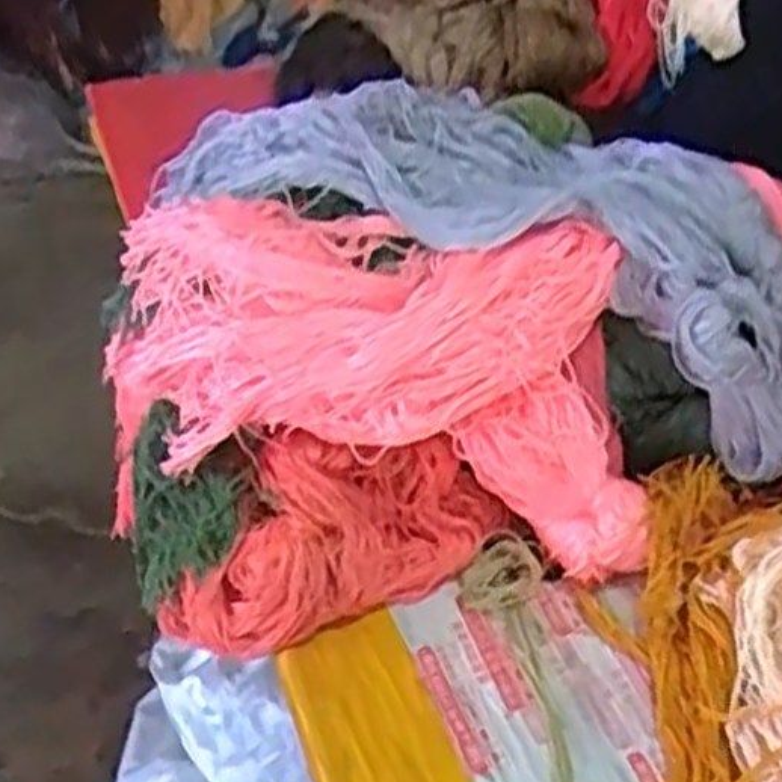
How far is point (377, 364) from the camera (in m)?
0.55
